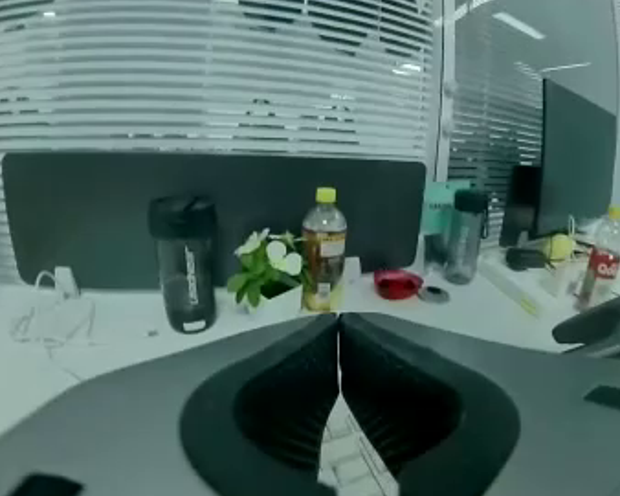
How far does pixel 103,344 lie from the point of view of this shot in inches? Approximately 14.1 inches
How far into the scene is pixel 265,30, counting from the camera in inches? Approximately 16.0 inches
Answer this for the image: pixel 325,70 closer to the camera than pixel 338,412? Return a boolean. False
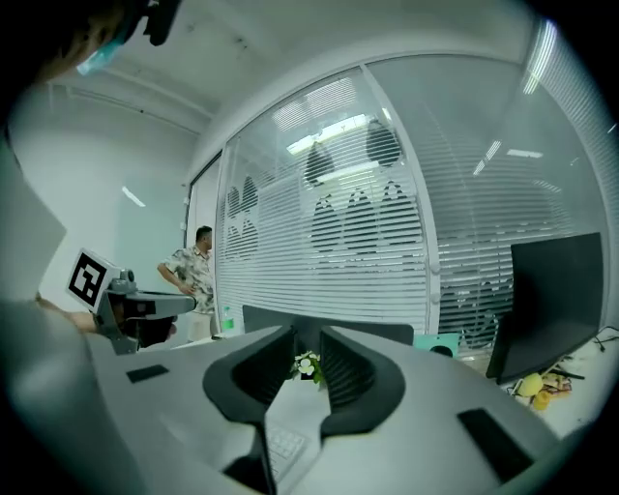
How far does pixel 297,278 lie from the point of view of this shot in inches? Approximately 25.5 inches
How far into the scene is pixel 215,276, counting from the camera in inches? Approximately 36.0 inches
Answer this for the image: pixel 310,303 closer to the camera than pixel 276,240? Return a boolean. True
